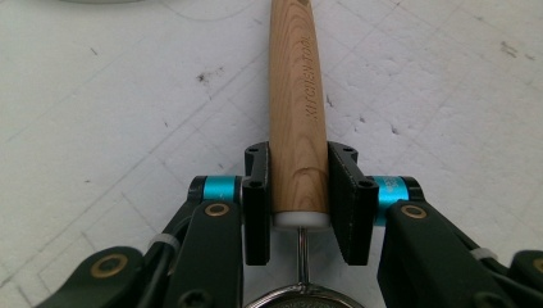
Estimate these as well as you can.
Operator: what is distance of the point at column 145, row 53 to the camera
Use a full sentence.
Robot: The range from the camera to the point at column 145, row 53 is 136 mm.
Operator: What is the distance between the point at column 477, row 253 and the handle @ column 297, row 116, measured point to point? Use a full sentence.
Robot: Measured in 3D, the distance from the point at column 477, row 253 to the handle @ column 297, row 116 is 58 mm.
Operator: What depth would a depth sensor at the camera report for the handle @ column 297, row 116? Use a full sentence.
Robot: The estimated depth of the handle @ column 297, row 116 from the camera is 90 mm.
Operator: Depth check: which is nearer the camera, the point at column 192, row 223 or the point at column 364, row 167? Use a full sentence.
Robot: In the comparison between the point at column 192, row 223 and the point at column 364, row 167, the closer to the camera is the point at column 192, row 223.
